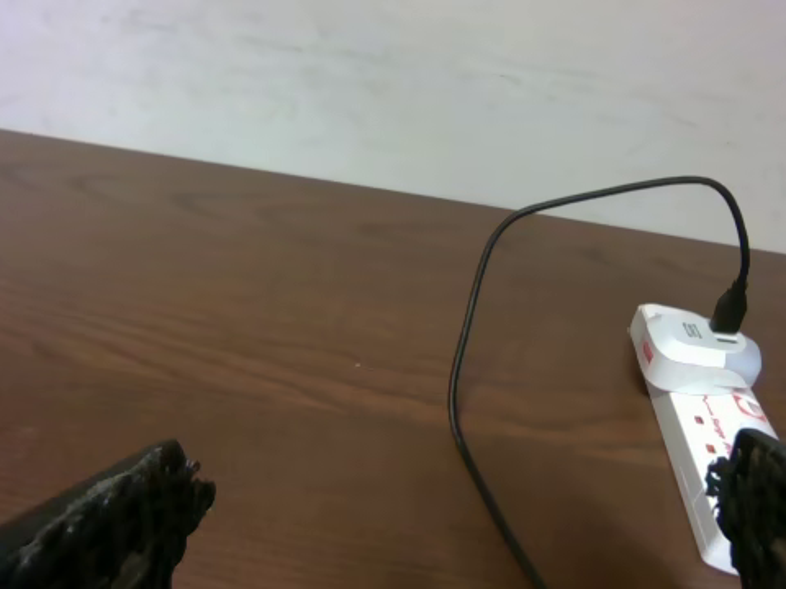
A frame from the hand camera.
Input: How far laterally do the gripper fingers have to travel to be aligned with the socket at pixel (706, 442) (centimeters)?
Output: My estimate is 14.7 cm to the right.
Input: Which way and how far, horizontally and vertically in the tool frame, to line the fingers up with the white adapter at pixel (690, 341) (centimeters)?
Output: It's 15.1 cm to the right and 9.5 cm down.
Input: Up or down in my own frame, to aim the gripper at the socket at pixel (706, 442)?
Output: To aim directly at the socket at pixel (706, 442), the end effector must shift, in its own frame, down.
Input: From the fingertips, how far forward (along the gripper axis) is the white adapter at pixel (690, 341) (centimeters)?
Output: 21.9 cm from the fingertips.
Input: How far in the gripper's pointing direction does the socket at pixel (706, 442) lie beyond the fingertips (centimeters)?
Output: Looks like 16.8 cm.
